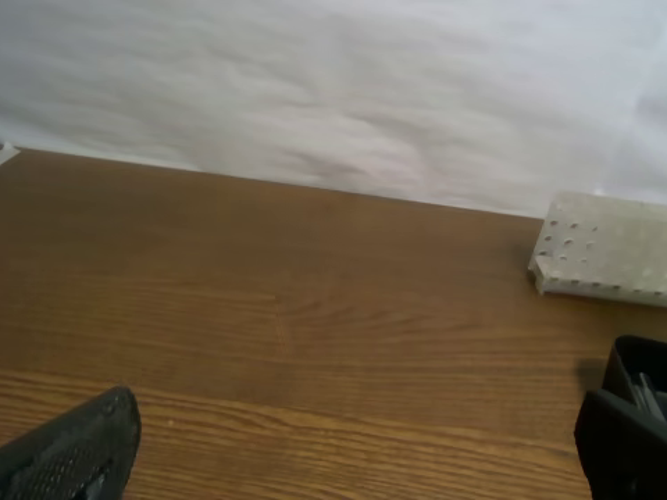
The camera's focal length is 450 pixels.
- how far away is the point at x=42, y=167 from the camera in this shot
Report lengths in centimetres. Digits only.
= 62.7
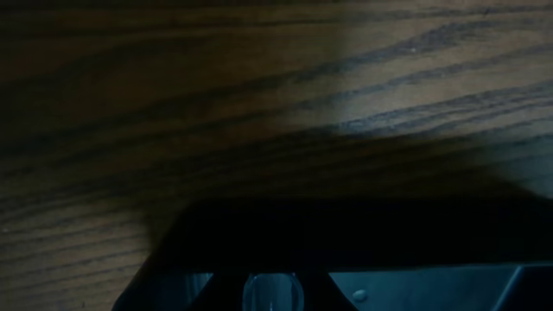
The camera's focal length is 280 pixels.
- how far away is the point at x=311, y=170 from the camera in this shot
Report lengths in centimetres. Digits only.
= 10.7
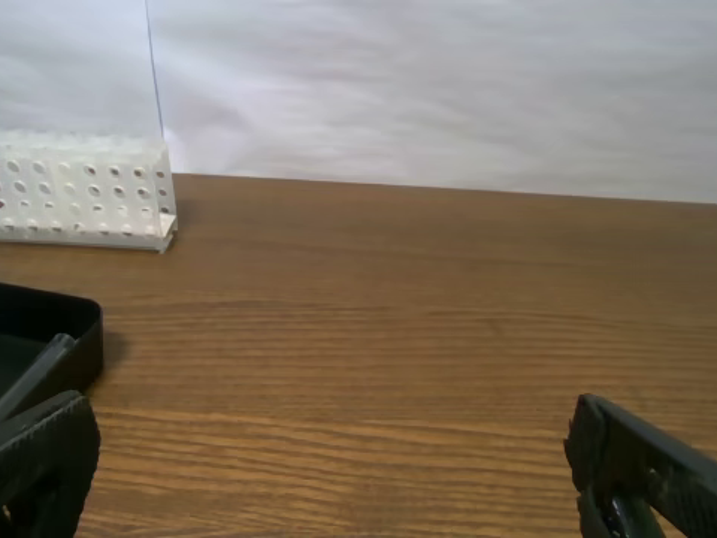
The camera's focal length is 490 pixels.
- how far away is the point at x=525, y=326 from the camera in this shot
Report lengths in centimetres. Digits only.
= 40.8
